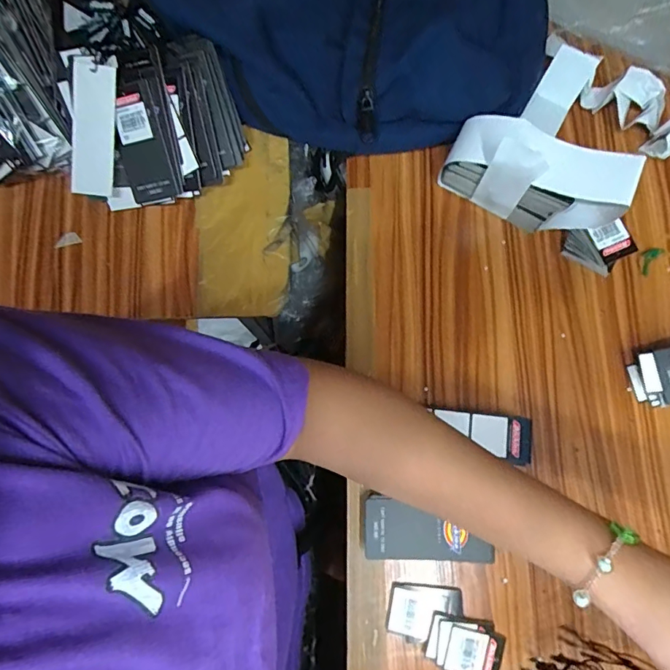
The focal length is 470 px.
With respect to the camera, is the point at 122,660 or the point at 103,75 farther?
the point at 103,75

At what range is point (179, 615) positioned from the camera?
229 mm

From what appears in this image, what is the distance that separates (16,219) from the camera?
50.9 centimetres

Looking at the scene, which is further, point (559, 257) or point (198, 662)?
point (559, 257)

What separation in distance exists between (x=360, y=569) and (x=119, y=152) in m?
0.463

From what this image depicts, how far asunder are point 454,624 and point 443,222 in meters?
0.379

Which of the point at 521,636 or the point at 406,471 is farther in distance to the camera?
the point at 521,636

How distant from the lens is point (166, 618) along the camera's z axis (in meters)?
0.224

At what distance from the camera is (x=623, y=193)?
1.328 ft

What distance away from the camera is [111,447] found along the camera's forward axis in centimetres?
21.2

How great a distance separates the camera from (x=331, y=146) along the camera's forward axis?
505mm

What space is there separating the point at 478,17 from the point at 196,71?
276 mm

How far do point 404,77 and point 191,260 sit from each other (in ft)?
0.892

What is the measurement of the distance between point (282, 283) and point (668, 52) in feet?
1.596

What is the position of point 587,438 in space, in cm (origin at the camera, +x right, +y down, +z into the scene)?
(23.8, 9.7, 44.5)

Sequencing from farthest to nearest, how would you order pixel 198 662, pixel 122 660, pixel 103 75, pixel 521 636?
1. pixel 103 75
2. pixel 521 636
3. pixel 198 662
4. pixel 122 660

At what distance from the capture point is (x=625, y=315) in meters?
0.466

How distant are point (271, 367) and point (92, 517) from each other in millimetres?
133

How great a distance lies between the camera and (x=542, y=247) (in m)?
0.486

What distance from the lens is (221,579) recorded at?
0.246 meters

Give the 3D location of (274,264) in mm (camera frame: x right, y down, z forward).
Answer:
(-61, -71, 480)

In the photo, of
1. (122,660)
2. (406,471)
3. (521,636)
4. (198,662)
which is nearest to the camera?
(122,660)

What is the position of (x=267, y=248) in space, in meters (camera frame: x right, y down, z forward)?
(-0.069, -0.089, 0.485)
